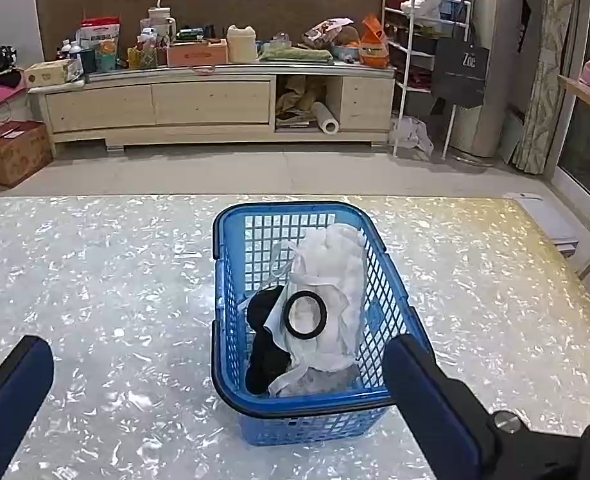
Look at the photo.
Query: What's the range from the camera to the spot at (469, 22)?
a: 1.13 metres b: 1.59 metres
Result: b
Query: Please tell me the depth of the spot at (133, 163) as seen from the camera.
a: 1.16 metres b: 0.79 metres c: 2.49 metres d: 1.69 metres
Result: d
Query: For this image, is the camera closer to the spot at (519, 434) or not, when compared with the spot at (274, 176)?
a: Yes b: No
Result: a
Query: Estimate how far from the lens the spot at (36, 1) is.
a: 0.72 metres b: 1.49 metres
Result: b
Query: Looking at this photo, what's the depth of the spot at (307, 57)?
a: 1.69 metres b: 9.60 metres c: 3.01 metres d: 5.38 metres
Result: a
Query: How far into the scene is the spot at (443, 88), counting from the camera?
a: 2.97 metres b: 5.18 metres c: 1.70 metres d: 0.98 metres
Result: c
